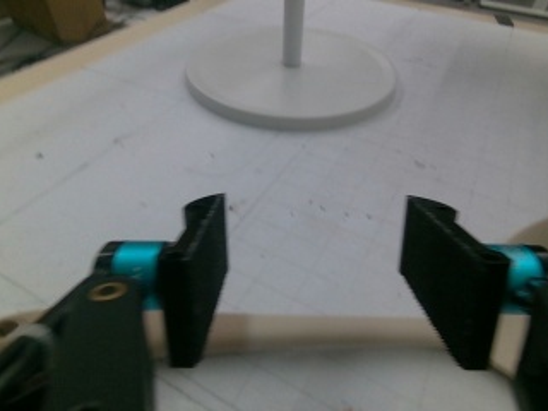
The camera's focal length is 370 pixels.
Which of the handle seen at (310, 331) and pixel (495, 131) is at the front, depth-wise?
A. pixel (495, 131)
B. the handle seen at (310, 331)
B

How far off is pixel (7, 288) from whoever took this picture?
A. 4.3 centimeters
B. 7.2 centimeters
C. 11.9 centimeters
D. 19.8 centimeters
D

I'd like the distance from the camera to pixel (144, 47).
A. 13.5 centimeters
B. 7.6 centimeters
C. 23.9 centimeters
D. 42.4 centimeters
D

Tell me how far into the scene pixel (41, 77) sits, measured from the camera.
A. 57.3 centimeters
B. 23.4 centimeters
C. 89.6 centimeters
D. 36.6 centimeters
D

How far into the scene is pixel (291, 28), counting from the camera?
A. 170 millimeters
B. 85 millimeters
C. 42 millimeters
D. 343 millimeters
D

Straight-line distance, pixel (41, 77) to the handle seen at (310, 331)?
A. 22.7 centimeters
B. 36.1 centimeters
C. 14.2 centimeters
B

